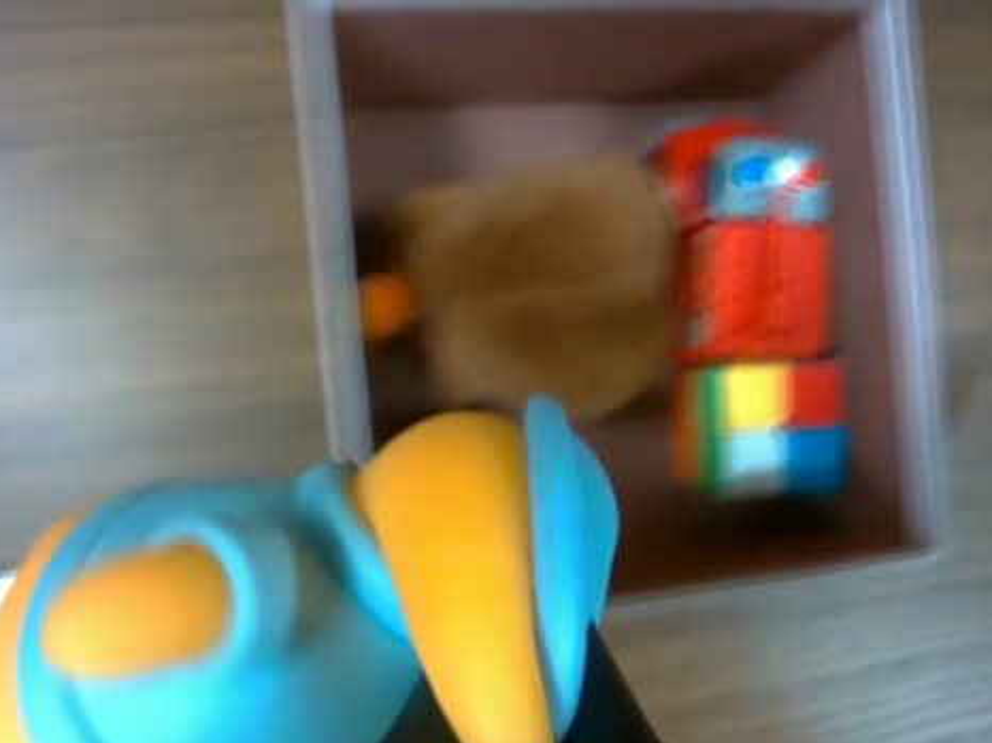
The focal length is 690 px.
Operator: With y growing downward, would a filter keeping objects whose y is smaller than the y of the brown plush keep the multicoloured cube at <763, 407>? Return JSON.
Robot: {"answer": "no"}
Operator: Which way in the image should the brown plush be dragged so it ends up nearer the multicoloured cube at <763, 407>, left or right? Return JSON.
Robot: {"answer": "right"}
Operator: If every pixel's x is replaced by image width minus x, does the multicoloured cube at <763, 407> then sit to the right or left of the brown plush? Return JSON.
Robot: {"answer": "left"}
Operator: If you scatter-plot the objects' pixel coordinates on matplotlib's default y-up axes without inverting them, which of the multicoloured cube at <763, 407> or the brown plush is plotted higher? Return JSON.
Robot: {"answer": "the multicoloured cube"}
